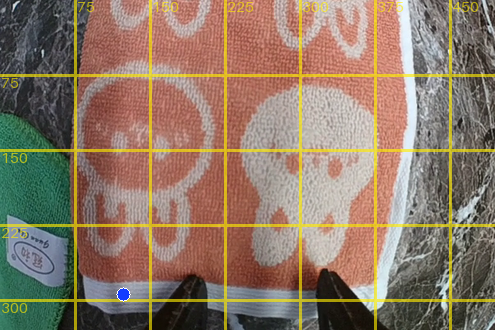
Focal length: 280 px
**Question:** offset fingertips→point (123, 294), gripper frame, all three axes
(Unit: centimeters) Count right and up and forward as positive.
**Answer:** (-5.3, -0.4, -0.6)

